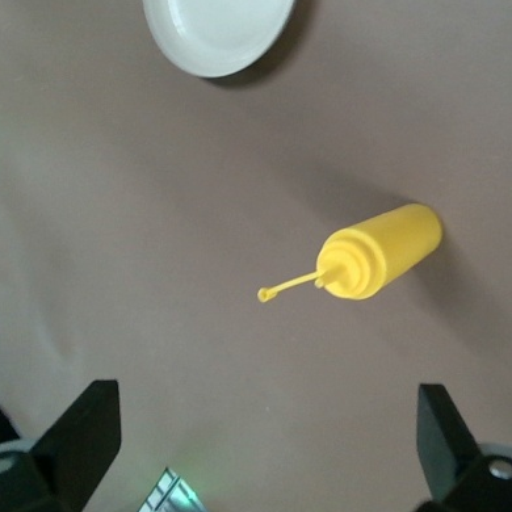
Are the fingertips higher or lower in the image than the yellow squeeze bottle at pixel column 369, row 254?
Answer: Lower.
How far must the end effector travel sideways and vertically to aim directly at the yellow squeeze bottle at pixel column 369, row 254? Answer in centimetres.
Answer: right 5.1; up 1.5
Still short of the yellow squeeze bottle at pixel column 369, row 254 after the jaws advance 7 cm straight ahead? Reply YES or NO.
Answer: YES.
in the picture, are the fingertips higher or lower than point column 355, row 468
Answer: Higher.
